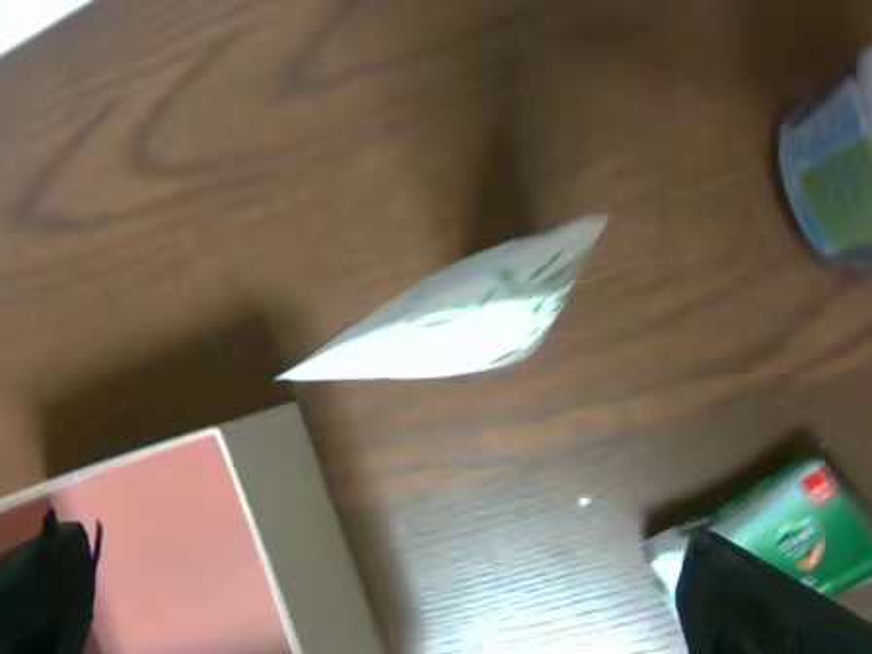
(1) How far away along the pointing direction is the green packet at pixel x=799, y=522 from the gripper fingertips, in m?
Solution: 0.147 m
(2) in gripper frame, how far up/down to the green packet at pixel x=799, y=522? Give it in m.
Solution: Down by 0.112 m
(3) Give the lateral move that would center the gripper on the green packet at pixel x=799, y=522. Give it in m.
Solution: Right by 0.181 m
